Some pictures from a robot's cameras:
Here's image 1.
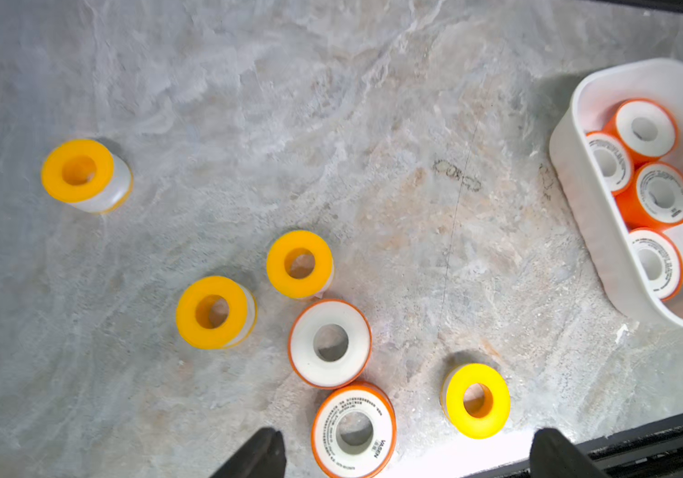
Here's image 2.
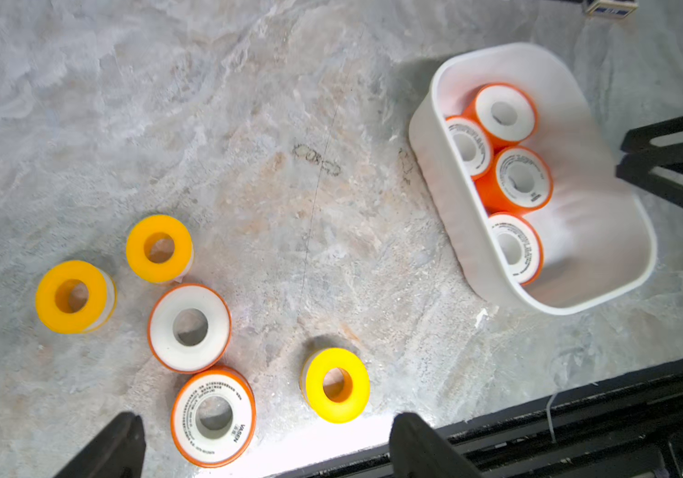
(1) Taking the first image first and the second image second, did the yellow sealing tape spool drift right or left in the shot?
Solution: Left
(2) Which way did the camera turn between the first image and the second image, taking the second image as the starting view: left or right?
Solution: Left
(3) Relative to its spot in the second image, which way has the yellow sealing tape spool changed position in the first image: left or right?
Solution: Right
